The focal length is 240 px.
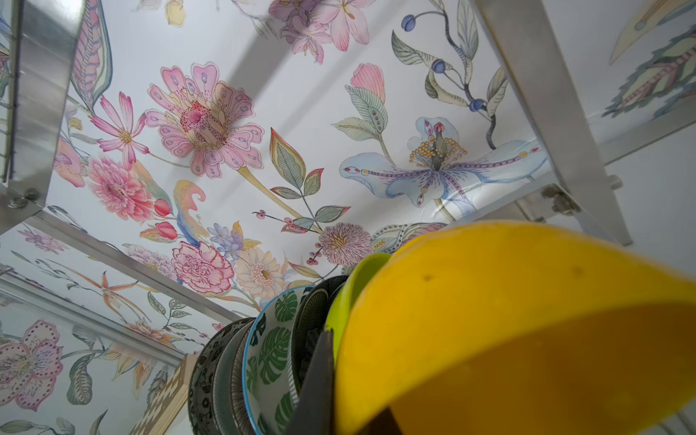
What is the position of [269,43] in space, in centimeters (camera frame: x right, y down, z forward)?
(-7.0, -15.6, 24.8)

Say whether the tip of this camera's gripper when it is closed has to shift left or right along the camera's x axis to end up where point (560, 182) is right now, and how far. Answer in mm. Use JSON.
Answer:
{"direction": "right", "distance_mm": 136}

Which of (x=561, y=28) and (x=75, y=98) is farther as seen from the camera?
(x=75, y=98)

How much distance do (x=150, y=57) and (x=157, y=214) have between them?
0.814ft

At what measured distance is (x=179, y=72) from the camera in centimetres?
27.8

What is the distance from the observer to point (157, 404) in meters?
0.573

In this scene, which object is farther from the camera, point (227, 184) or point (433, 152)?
point (227, 184)

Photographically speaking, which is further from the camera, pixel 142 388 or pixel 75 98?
pixel 142 388

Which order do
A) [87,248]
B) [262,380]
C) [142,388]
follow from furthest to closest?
1. [142,388]
2. [87,248]
3. [262,380]

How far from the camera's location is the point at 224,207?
0.393 metres

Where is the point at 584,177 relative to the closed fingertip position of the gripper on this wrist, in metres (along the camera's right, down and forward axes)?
(0.142, -0.066, 0.045)

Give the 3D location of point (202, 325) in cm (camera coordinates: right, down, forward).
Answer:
(-35.6, 29.1, 63.6)

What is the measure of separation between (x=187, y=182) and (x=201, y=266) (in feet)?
0.644

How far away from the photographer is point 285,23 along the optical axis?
0.236m

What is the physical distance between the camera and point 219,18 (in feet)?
0.789

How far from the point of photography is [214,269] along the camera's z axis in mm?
492

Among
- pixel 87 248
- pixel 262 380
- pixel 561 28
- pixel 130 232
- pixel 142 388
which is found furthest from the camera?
pixel 142 388

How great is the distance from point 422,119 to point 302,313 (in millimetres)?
226

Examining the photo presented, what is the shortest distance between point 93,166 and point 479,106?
1.780 feet

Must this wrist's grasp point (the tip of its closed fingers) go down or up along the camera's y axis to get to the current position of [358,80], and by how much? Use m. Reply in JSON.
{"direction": "up", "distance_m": 0.176}

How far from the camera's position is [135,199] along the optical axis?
16.01 inches

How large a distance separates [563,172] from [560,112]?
0.038 metres

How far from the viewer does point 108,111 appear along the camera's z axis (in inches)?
12.50

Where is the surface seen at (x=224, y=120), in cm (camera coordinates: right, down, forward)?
(-14.3, -10.1, 30.5)

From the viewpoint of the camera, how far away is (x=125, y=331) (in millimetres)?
695

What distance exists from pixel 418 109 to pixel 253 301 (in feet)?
1.586

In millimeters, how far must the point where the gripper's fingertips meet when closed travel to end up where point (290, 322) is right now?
146
